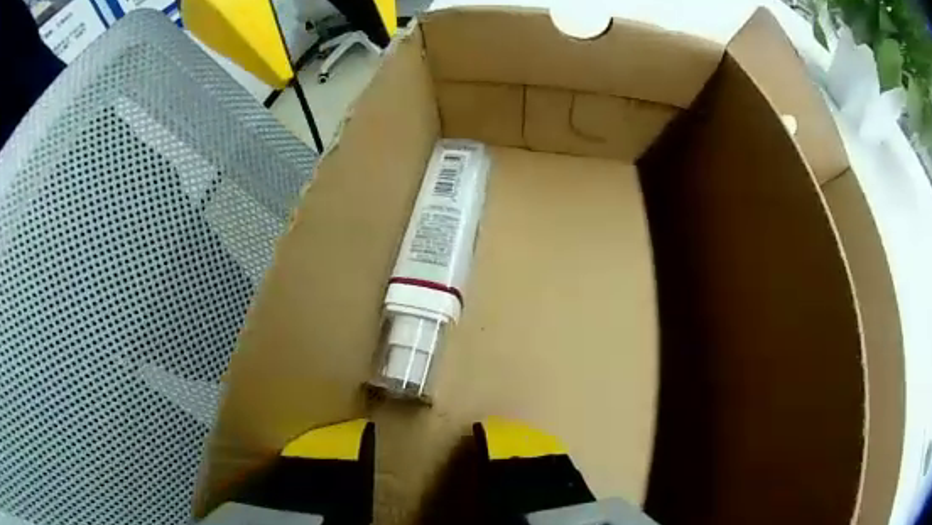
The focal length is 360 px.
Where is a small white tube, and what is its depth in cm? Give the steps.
Position in the image: (426, 286)
Endpoints: (397, 261), (467, 275)
Span in the image = √((467 − 397)² + (275 − 261)²) = 71 px
True span ≈ 2.7 cm
Depth = focal length × true span ÷ span in the image = 360 × 2.7 ÷ 71 = 13.7 cm
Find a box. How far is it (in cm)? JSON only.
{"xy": [681, 303], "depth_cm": 13.4}
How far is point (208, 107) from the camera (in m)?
0.155
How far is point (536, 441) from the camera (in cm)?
8.7
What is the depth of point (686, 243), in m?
0.143
